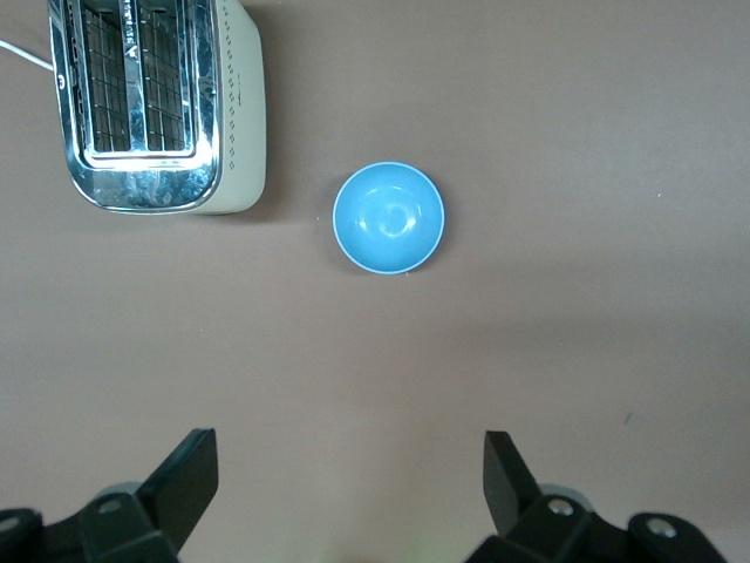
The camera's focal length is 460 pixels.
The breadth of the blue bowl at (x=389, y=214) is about 13.6 centimetres.
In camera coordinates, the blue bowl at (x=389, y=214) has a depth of 58.5 centimetres.
